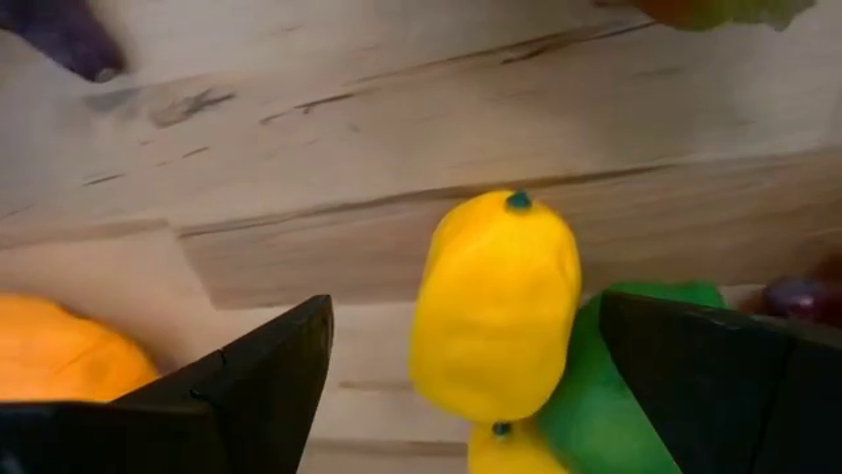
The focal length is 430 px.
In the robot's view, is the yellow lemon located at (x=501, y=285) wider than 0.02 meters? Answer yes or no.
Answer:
yes
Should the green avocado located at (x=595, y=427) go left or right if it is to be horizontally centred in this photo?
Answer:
left
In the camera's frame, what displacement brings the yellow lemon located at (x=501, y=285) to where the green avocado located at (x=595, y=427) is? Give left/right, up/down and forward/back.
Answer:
right by 0.027 meters, down by 0.039 meters, forward by 0.013 meters
